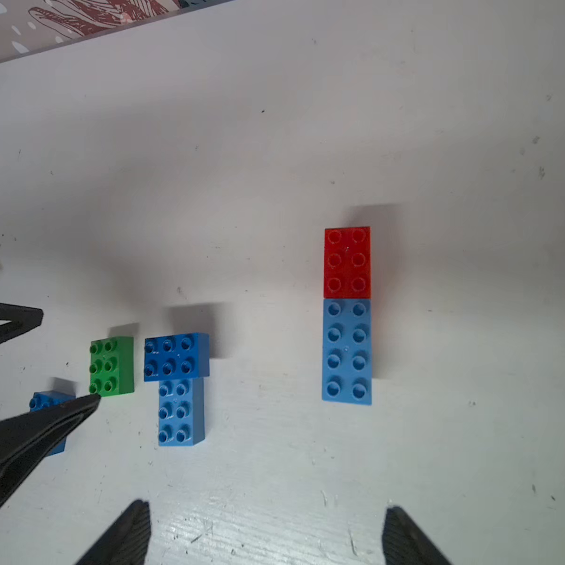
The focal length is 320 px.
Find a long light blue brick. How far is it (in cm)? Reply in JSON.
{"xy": [346, 352], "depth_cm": 20.8}
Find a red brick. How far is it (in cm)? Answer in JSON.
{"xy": [346, 262], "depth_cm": 22.1}
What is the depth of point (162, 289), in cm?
30.6
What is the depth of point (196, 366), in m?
0.242
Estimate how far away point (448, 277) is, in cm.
23.6
